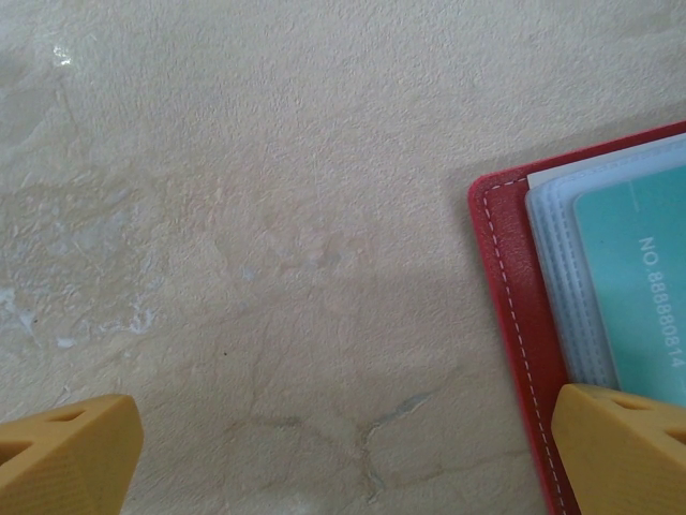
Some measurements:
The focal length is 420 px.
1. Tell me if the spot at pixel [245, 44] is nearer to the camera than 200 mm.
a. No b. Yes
b. Yes
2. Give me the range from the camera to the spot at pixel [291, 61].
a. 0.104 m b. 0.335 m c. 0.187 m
a. 0.104 m
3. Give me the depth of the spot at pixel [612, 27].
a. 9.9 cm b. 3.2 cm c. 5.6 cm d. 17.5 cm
a. 9.9 cm
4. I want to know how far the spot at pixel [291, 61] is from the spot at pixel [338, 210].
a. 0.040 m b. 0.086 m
a. 0.040 m
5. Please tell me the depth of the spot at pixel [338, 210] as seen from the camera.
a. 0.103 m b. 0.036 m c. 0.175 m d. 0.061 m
a. 0.103 m
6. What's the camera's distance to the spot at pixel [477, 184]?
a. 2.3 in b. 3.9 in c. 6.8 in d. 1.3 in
b. 3.9 in
